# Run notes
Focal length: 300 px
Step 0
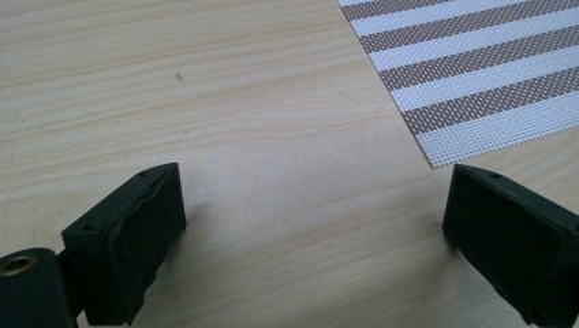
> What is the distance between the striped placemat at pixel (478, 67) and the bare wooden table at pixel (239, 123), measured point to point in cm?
10.8
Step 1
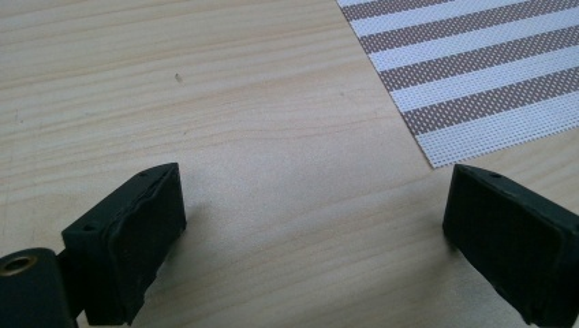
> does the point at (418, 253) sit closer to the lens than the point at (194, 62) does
yes
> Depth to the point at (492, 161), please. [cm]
11.0
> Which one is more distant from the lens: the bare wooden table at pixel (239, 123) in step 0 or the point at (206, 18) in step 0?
point at (206, 18) in step 0
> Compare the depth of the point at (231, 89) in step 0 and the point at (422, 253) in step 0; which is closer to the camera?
point at (422, 253) in step 0
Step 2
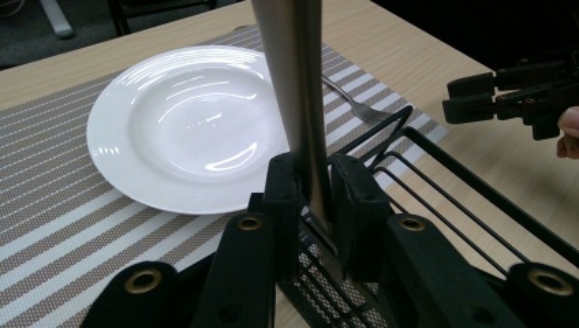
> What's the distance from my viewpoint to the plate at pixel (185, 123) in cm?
29.9
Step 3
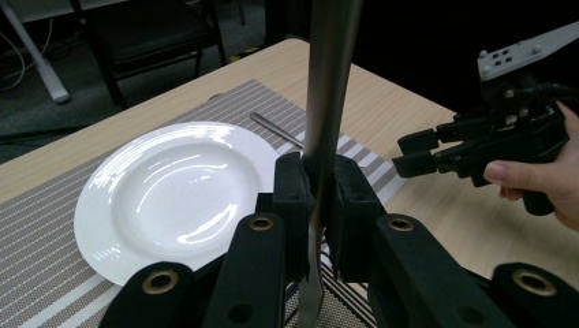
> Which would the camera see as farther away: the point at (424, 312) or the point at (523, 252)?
point at (523, 252)
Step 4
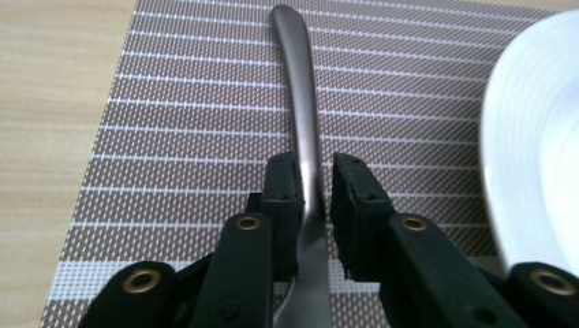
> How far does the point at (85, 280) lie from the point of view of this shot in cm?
9.3
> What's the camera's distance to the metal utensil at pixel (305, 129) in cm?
10.3
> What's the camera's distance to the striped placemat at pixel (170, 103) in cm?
12.3
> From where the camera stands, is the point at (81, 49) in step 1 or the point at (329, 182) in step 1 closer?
point at (329, 182) in step 1
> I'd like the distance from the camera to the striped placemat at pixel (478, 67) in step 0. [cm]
13.1
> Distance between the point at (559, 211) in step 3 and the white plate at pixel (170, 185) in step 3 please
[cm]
38.3
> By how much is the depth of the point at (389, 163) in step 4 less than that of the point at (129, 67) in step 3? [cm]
86.2
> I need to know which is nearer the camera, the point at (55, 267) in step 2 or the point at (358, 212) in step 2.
point at (358, 212) in step 2
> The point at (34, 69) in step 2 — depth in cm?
33.5
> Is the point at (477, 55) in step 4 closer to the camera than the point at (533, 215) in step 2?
yes
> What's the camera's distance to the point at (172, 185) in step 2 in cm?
23.3
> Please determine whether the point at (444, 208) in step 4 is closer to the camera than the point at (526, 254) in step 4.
no
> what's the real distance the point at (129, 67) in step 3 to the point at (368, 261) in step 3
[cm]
112.2
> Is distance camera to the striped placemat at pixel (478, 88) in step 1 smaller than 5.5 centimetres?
no
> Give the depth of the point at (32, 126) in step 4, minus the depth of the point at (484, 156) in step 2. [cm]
-21.5
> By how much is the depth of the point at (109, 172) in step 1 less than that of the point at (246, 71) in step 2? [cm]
22.0
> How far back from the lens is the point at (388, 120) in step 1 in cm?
11.8
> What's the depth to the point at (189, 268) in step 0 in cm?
9.2
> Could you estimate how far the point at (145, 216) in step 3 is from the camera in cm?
31.1
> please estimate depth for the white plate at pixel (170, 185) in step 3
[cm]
34.1
